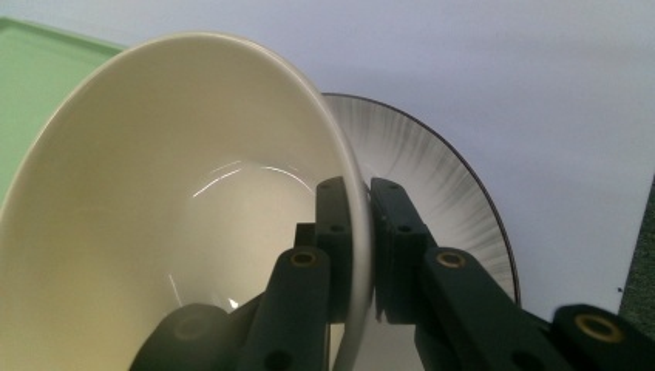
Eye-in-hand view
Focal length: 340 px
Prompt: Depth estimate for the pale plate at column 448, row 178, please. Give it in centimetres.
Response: around 14.0 centimetres

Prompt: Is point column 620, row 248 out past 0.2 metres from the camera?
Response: no

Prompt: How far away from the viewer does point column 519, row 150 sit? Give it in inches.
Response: around 6.2 inches

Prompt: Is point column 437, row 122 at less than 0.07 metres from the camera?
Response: no

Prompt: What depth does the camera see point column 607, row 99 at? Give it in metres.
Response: around 0.152 metres

